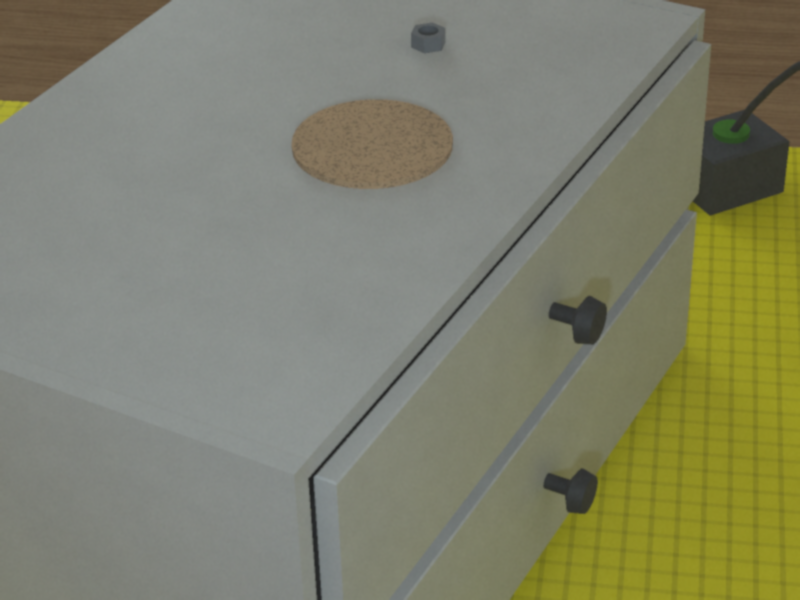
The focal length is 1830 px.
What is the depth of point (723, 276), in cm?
138.1
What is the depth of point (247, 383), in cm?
86.5
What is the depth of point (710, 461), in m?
1.211
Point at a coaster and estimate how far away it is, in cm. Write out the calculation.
Location: (372, 144)
Edge pixels: (291, 144), (452, 144)
Apparent size = 452 − 291 = 161 px
Actual size ≈ 9.1 cm
Distance = focal length × actual size / apparent size = 1830 × 9.1 / 161 = 103.4 cm
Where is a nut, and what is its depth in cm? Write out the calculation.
Location: (428, 37)
Edge pixels: (411, 38), (445, 38)
Apparent size = 445 − 411 = 34 px
Actual size ≈ 2.1 cm
Distance = focal length × actual size / apparent size = 1830 × 2.1 / 34 = 113.0 cm
